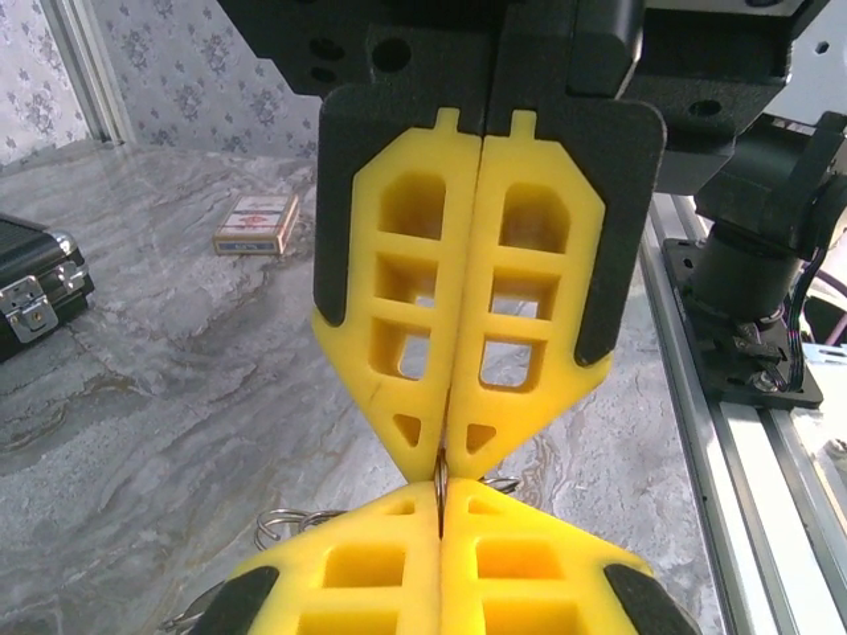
Q1. Suppose you drive the end effector forward by 40 cm. Would you still come up short of the black case at (45, 281)? Write 1 for yes and 0 for no.
A1. 0

Q2. How far to the side of the end effector does the black case at (45, 281) lie? Give it in centimetres. Reply in plain English.
A2. 26 cm left, approximately.

